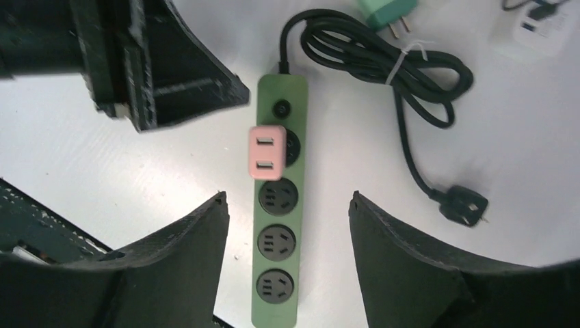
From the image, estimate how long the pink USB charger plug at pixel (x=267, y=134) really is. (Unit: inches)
1.6 inches or so.

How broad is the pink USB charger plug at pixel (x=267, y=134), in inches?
About 1.0 inches across.

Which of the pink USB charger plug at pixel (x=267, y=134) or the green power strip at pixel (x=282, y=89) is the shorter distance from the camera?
That would be the pink USB charger plug.

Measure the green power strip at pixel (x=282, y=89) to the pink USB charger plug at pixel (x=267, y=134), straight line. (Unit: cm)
The distance is about 6.2 centimetres.

